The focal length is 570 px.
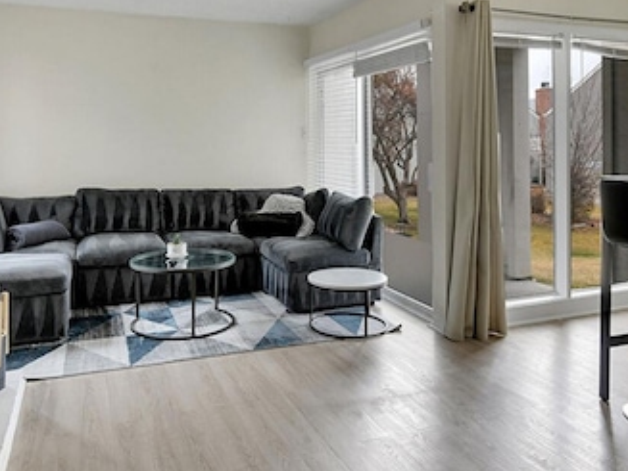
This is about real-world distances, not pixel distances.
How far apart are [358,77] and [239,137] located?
57.1 inches

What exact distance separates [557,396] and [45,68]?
4.96 meters

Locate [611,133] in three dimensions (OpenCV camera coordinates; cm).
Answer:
(244, -86, 475)

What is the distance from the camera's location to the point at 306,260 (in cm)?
453

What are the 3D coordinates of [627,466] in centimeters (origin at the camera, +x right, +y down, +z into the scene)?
(127, 93, 249)

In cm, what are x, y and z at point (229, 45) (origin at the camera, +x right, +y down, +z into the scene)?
(-90, -202, 582)

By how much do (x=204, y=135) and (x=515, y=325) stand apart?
3.47 metres

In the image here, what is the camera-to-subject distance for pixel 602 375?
122 inches

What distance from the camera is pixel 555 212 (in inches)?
180

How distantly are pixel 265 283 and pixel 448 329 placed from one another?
1737mm

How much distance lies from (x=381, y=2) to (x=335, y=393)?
3280 millimetres

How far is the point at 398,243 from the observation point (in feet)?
16.4

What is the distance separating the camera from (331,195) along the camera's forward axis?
5360mm

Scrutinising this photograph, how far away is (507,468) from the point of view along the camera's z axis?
2.47m

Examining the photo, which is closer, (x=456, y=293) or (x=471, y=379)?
(x=471, y=379)

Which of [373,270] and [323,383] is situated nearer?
[323,383]

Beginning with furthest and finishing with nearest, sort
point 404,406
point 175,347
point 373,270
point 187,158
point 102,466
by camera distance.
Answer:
point 187,158 > point 373,270 > point 175,347 > point 404,406 > point 102,466

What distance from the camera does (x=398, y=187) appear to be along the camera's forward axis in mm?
5037

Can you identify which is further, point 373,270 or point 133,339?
point 373,270

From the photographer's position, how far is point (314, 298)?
450cm

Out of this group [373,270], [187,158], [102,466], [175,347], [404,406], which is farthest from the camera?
[187,158]

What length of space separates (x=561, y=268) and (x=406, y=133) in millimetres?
1626

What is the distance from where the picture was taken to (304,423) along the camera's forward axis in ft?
9.20
